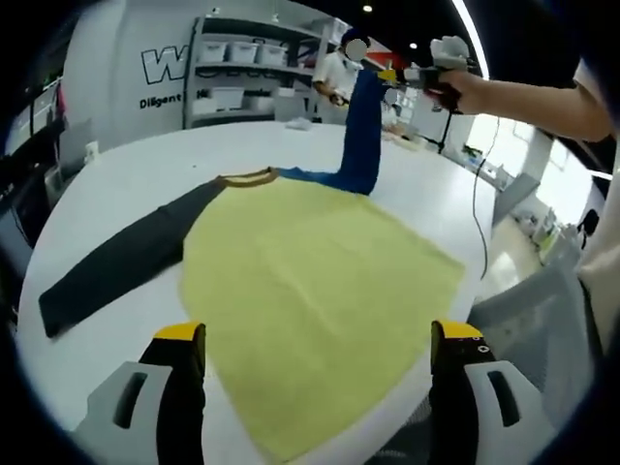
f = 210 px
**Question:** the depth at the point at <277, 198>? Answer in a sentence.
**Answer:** That's 0.358 metres.

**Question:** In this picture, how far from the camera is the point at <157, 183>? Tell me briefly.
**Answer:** Roughly 0.344 metres from the viewpoint.

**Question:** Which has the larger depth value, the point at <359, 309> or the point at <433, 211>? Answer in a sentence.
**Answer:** The point at <433, 211> sits farther back.

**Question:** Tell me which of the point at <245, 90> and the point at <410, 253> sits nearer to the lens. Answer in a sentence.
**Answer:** The nearer one is the point at <410, 253>.

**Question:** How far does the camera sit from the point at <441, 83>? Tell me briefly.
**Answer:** Somewhere near 0.241 metres.

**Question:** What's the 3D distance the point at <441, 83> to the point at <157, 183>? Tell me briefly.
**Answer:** Roughly 0.599 metres.

